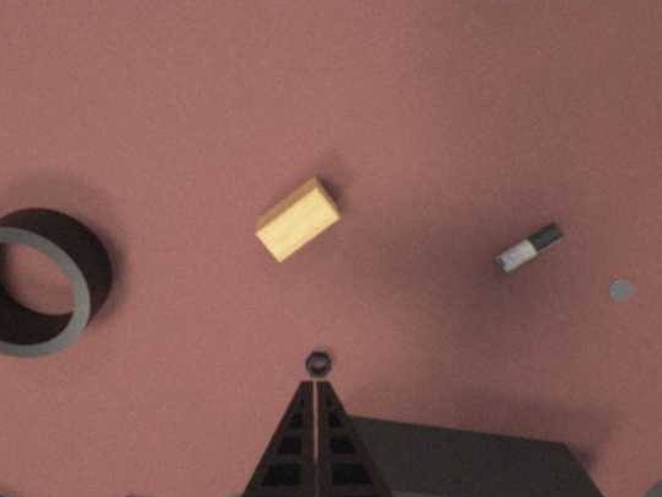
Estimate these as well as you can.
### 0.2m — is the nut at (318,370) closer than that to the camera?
no

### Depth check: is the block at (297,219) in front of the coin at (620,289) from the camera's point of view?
yes

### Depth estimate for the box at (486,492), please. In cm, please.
38.8cm

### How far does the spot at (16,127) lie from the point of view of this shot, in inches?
13.5in

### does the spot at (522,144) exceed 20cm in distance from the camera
yes

